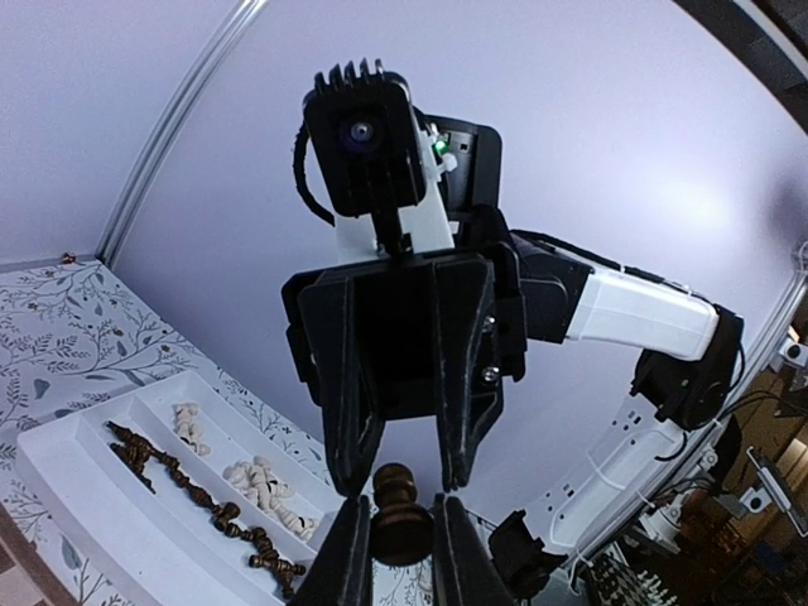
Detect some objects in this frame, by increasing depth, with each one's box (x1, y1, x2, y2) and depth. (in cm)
white divided tray: [16, 371, 342, 606]; 29.0 cm
white chess piece: [270, 497, 319, 542]; 41.6 cm
white chess piece: [252, 484, 273, 513]; 41.6 cm
white chess piece: [223, 462, 251, 491]; 42.2 cm
white chess piece: [249, 465, 269, 486]; 44.4 cm

